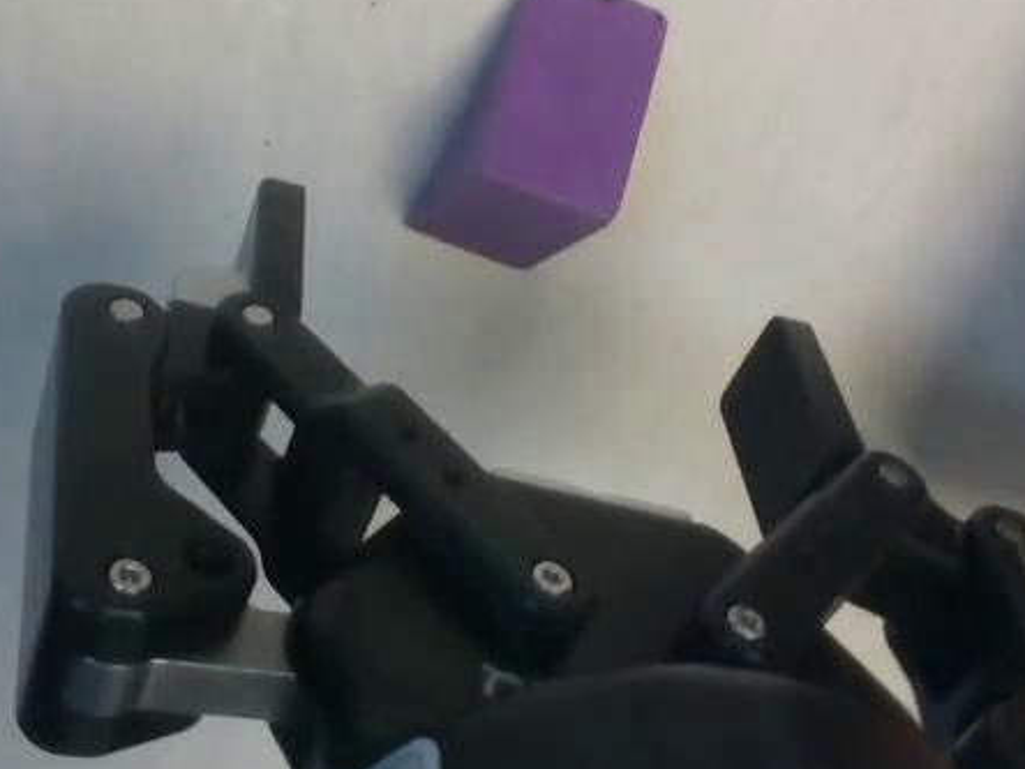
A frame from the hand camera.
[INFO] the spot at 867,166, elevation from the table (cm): 0.0
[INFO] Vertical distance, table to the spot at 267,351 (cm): 12.2
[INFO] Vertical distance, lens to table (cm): 26.8
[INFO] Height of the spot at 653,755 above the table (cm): 19.3
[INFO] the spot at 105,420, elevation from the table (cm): 13.7
